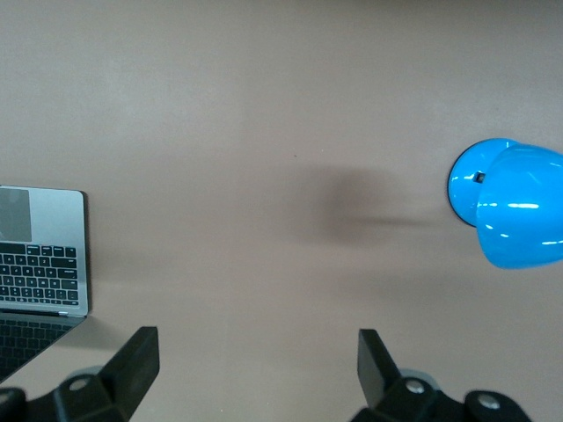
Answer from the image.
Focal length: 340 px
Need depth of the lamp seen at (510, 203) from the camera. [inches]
about 11.5 in
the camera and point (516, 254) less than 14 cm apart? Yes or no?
no
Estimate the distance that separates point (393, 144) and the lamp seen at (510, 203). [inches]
about 9.8 in
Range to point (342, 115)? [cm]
about 51.4 cm
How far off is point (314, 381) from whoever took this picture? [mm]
about 591 mm
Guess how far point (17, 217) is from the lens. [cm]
about 53.3 cm
